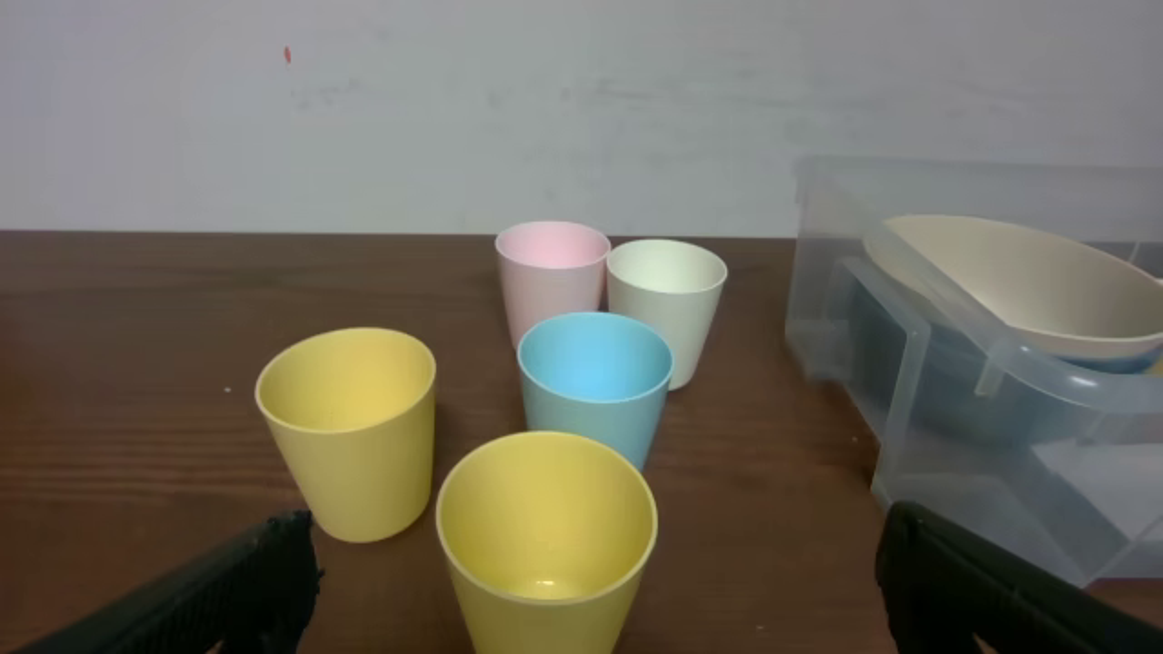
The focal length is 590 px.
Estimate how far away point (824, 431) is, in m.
0.37
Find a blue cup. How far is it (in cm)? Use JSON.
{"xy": [595, 360], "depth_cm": 32.2}
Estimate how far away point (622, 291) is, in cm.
35.3
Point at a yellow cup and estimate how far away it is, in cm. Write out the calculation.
Location: (346, 391)
Endpoints: (346, 329), (346, 540)
Apparent size = 540 - 329 = 211 px
True size ≈ 10.0 cm
Distance from the camera = focal length × true size / apparent size = 590 × 10.0 / 211 = 28.0 cm
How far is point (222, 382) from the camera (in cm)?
38.7
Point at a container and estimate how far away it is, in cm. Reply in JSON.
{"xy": [1020, 433], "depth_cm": 23.7}
